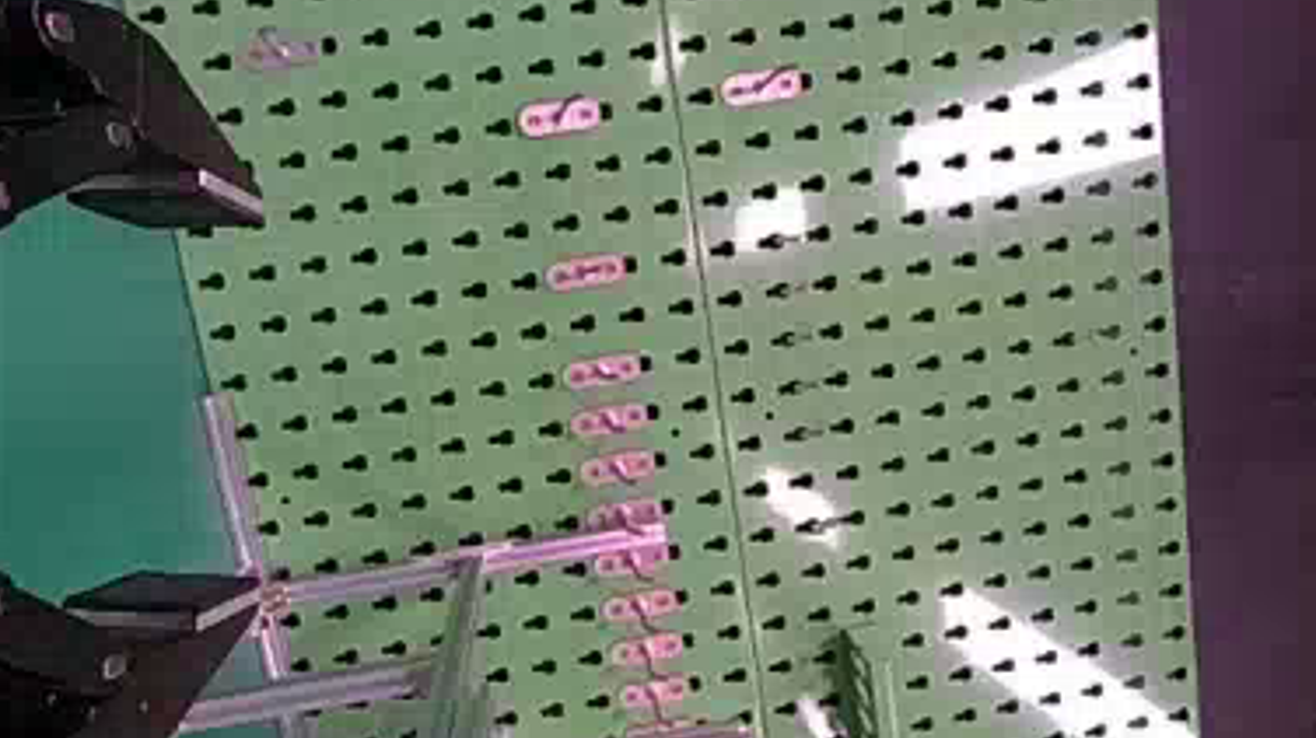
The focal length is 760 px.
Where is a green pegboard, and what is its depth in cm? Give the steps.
Pixel: (890, 306)
Edges: (236, 395), (1174, 386)
Apparent span = sqrt((1174 - 236)^2 + (395 - 386)^2) = 938 px
Real span ≈ 97.8 cm
Distance = focal length * real span / apparent span = 760 * 97.8 / 938 = 79.2 cm
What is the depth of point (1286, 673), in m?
1.25
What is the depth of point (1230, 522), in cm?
120.7
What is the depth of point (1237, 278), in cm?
116.2
